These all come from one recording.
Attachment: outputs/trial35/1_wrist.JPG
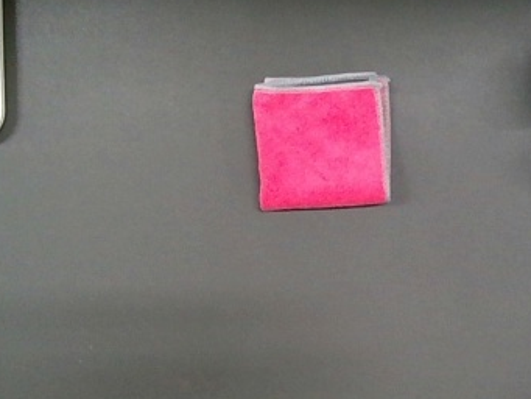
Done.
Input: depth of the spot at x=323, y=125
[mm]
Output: About 552 millimeters.
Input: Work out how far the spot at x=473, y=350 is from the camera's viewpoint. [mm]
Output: About 564 millimeters.
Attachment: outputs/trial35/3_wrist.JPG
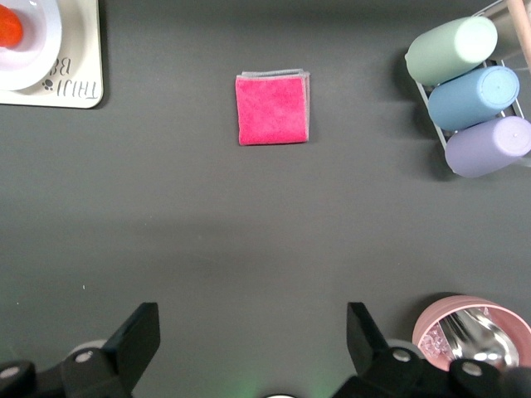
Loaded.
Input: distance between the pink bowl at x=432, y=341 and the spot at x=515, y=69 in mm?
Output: About 494 millimeters.
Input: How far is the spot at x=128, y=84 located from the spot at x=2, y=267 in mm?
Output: About 479 millimeters.
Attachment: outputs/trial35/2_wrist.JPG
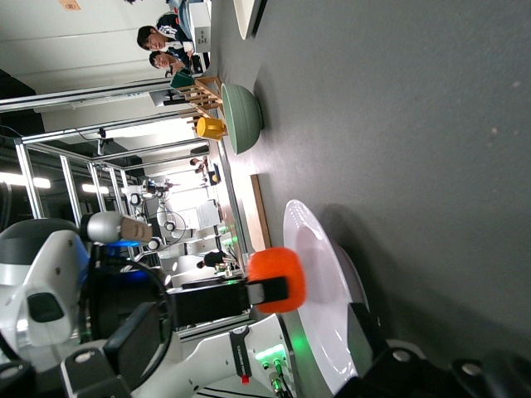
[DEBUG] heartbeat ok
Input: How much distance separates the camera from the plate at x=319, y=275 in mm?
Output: About 389 millimeters.
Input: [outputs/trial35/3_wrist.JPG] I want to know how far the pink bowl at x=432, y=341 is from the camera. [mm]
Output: About 601 millimeters.
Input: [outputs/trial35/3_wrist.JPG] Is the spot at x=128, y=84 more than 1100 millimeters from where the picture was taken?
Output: No.
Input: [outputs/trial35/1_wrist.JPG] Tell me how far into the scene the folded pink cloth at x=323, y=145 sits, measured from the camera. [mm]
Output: About 554 millimeters.
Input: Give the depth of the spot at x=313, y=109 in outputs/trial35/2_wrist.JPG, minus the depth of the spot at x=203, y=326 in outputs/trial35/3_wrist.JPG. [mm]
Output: -335 millimeters.
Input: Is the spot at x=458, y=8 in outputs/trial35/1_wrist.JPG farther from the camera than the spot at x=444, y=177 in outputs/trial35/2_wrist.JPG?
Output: Yes.
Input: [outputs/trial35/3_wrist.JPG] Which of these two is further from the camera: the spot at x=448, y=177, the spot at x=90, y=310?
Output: The spot at x=90, y=310.
